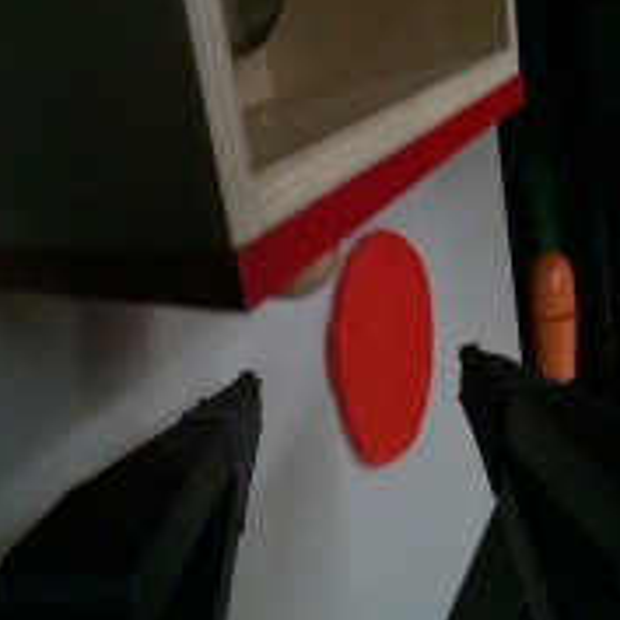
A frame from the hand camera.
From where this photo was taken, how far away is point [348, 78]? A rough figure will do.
It's 14 cm away.
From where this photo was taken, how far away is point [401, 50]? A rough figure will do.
It's 13 cm away.
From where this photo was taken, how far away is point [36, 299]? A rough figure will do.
It's 13 cm away.
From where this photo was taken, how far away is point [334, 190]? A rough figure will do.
It's 8 cm away.
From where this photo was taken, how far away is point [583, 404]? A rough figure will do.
It's 10 cm away.
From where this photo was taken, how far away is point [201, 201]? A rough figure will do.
It's 7 cm away.
